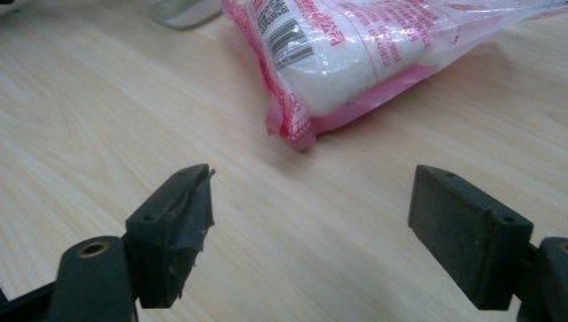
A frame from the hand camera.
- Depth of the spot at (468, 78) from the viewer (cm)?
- Approximately 19.3 cm.
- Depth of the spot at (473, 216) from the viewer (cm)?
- Approximately 7.0 cm.
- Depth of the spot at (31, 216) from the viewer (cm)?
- Approximately 15.8 cm.
